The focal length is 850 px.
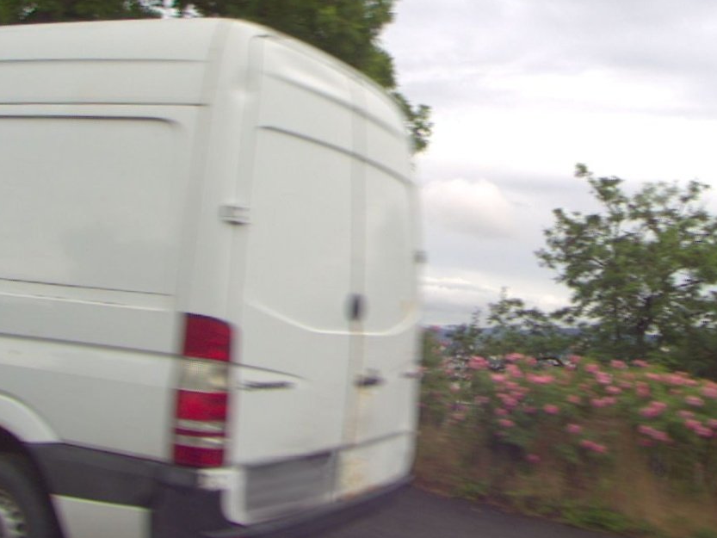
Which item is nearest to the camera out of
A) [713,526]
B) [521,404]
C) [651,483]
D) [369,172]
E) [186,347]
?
[186,347]

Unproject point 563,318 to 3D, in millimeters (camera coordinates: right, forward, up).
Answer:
(5717, 23193, -1321)

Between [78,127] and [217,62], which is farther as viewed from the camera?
[78,127]

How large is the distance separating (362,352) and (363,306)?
8.9 inches

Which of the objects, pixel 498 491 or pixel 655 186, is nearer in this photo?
pixel 498 491

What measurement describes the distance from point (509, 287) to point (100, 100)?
2262cm

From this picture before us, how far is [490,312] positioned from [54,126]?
74.2 ft

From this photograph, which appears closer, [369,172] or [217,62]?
[217,62]

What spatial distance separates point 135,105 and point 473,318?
77.1 feet

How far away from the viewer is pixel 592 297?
23.0 meters

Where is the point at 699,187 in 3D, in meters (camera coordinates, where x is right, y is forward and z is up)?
(9.71, 23.50, 2.25)

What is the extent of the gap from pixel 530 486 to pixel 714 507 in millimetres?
1406

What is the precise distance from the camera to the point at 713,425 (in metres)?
5.62

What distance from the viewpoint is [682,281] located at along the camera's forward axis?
2336 centimetres

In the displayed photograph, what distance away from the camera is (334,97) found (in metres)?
4.02

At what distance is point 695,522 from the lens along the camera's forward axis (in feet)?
19.0

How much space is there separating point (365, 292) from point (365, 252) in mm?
189

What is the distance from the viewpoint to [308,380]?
3.79m

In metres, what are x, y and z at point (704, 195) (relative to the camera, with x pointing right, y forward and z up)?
(9.86, 23.50, 2.02)

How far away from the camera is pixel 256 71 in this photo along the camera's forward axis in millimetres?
3650

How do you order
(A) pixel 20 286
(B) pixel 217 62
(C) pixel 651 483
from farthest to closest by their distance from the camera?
(C) pixel 651 483 > (A) pixel 20 286 > (B) pixel 217 62

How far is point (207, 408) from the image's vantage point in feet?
11.2

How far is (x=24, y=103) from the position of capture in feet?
13.3
